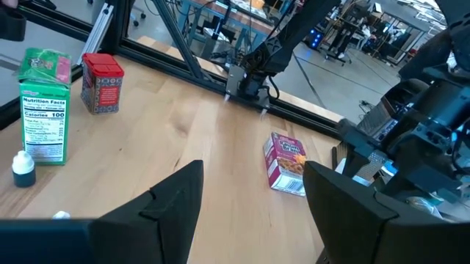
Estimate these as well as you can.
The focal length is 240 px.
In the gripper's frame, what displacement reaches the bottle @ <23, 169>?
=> 23.9 cm to the left, 7.5 cm down, 12.9 cm forward
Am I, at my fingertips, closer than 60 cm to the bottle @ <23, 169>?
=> yes
